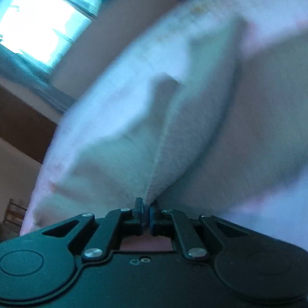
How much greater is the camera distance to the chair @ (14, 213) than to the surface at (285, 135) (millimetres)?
1463 millimetres

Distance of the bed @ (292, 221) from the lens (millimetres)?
82 millimetres

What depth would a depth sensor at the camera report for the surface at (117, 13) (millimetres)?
1214 millimetres

